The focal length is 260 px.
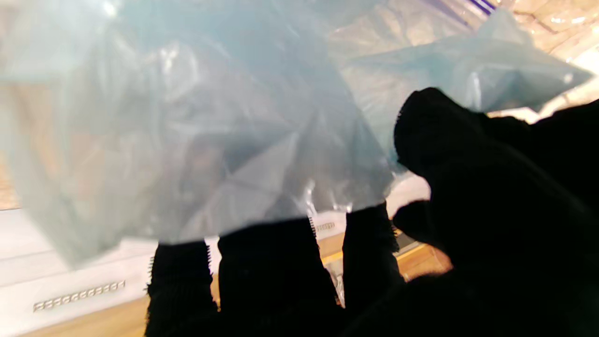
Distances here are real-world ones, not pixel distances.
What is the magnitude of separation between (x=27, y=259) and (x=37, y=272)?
0.056ft

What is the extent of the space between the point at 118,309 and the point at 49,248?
0.335 ft

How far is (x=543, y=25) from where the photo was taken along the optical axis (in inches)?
8.65

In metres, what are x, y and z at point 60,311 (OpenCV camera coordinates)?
(-0.257, 0.155, 0.270)

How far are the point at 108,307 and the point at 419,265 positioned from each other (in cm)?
60.2

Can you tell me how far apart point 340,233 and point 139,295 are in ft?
1.17

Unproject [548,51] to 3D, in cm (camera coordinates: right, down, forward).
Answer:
(26.2, -12.3, 26.3)

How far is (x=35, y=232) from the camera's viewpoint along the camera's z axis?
27.9 centimetres

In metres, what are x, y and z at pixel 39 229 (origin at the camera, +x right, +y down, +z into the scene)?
(-0.289, 0.069, 0.279)

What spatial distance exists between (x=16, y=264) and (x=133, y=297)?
121 mm

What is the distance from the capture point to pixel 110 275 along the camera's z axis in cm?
30.5

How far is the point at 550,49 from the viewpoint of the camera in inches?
10.26

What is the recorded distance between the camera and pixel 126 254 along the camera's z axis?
320 millimetres

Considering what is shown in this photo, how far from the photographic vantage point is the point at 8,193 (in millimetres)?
228

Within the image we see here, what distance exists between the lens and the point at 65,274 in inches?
11.12

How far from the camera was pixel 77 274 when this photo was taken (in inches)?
11.36

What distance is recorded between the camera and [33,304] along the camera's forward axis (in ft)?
0.85
